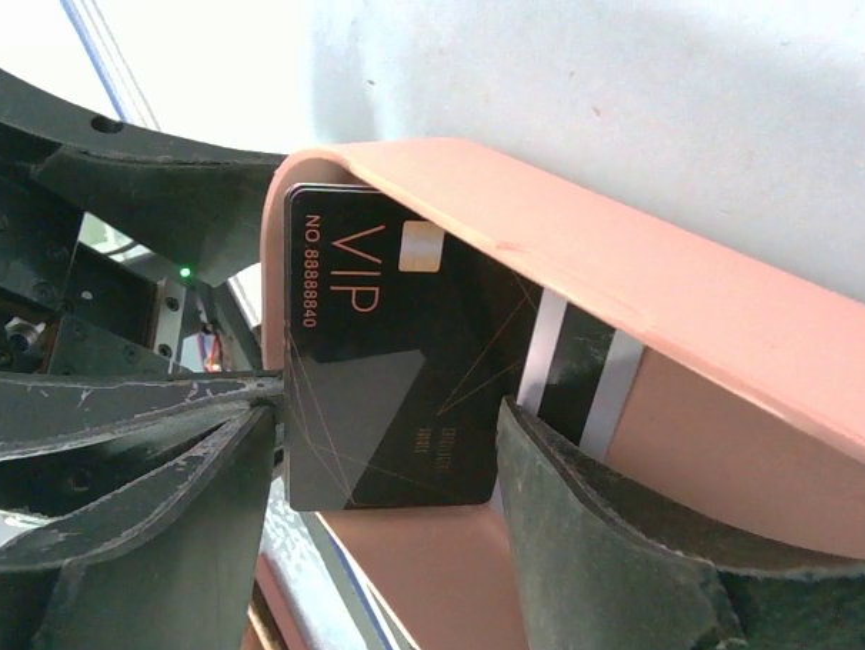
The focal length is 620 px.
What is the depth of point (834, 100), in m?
0.080
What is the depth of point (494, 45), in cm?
12.6
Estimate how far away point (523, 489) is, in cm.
12.3
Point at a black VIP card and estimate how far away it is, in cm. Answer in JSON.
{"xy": [408, 310], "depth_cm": 13.3}
